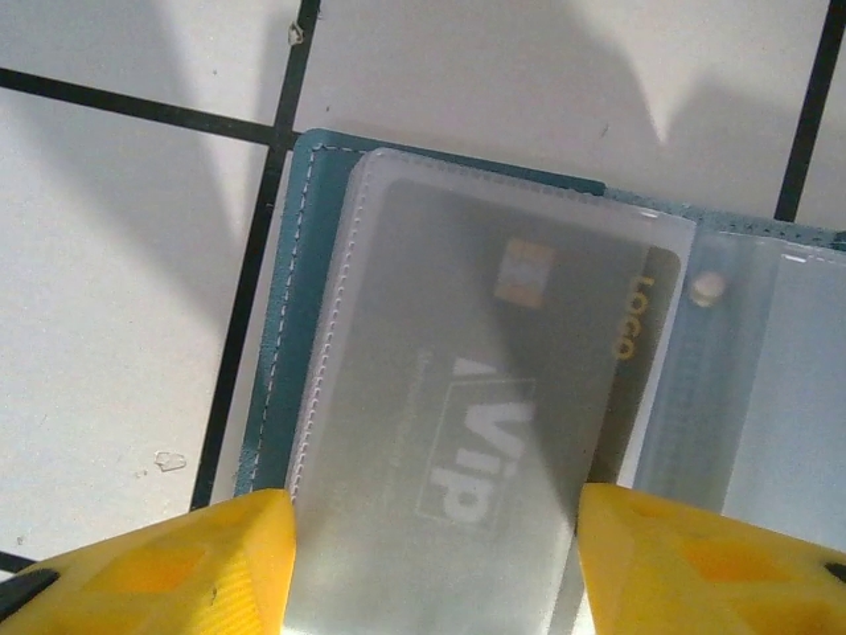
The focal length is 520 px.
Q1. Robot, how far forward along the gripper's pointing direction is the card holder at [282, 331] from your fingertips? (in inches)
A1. 0.8 inches.

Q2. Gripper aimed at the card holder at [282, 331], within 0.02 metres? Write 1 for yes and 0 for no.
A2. 0

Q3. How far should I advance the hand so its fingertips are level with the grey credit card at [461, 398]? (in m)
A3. 0.010 metres.

